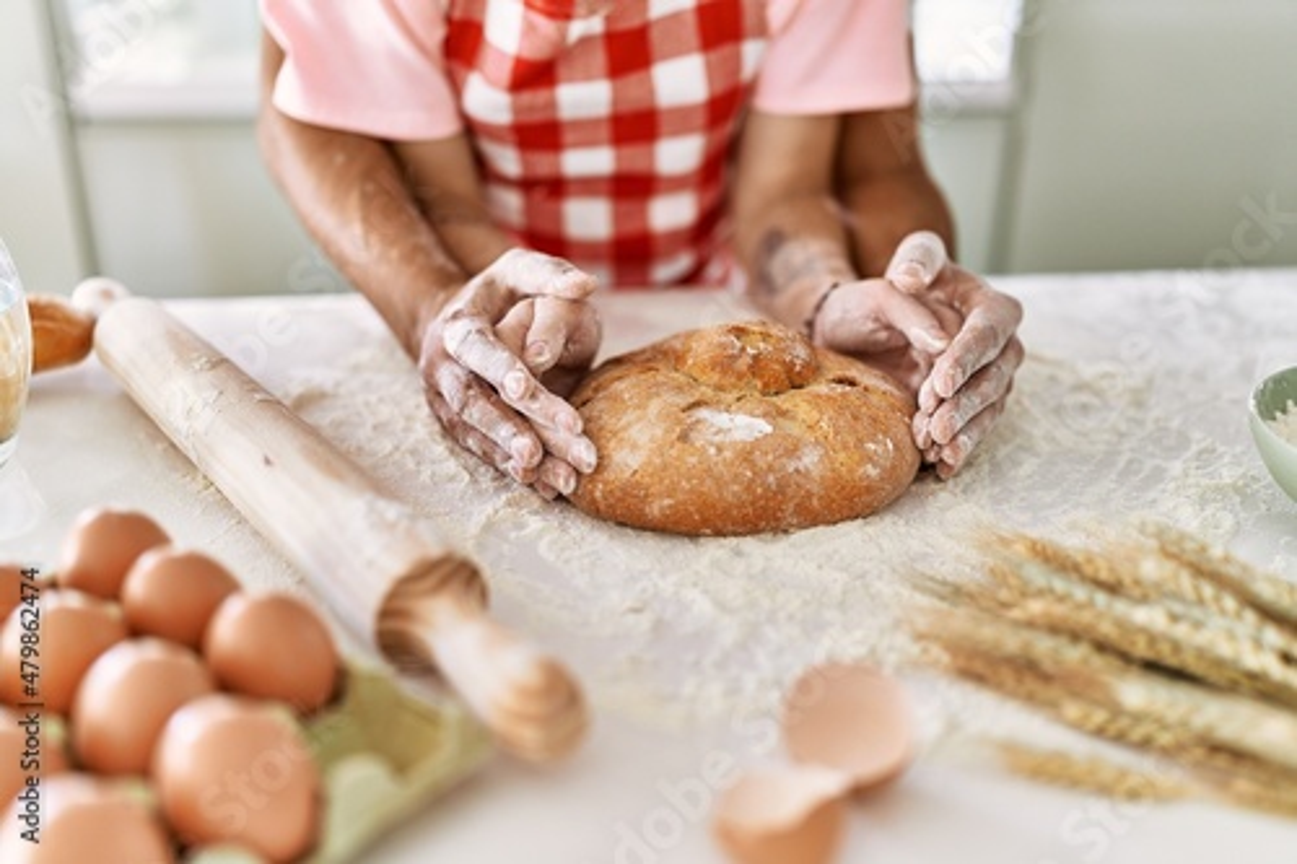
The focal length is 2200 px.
> In this image, is the spot at pixel (426, 32) over 50 cm away from the camera?
yes
> What distance separates the wooden rolling pin from the camera?
~96.1 cm
> Depth reading at the cracked eggshell at (849, 722)?
~90.3 cm
> How far is it from the spot at pixel (312, 540) over to the egg carton at (377, 764)?
~16.2 cm
> Distance of the spot at pixel (128, 437) from the lens?
~118.5 cm
> Checking: how far is the egg carton from my camera right now?
~83.7 cm
> Distance between the cracked eggshell at (849, 722) and the wooden rolling pin at (338, 530) please
~23.8 cm
> Please compare the spot at pixel (312, 540) and the brown egg at (133, 701) and say which is nearer to the camera.
the brown egg at (133, 701)
